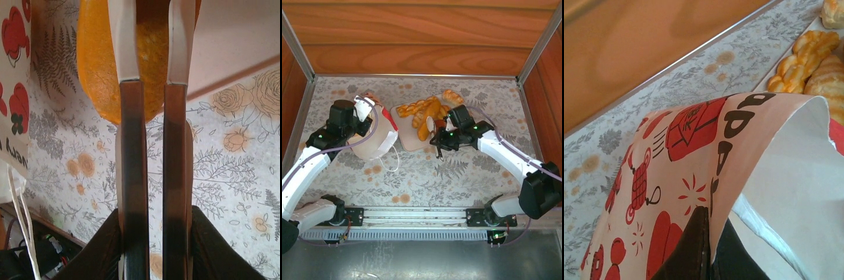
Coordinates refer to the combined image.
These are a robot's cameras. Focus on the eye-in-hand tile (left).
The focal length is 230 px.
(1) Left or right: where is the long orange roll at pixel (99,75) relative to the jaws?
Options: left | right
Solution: left
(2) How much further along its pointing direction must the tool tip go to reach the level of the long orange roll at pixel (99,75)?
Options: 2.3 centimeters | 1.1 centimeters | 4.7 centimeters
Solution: 4.7 centimeters
